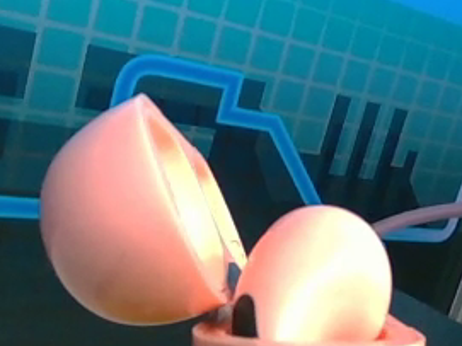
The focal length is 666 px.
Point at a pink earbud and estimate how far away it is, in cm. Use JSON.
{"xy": [316, 273], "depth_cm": 6.1}
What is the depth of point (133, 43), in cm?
55.1
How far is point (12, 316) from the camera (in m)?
0.56
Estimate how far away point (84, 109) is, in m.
0.54
